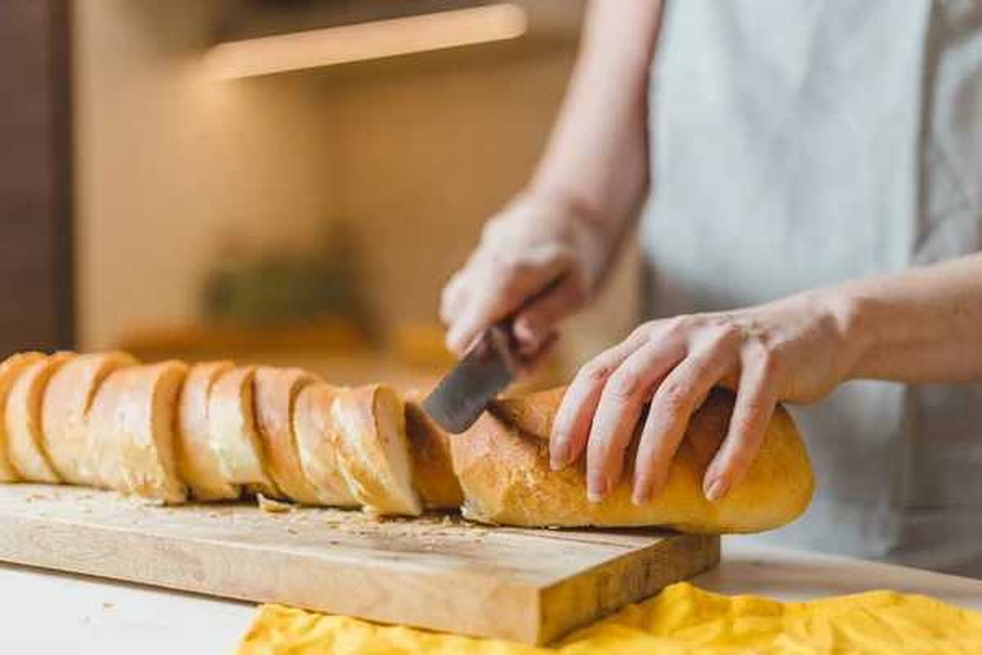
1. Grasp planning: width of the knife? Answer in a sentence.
The knife measures 3.1 centimetres across.
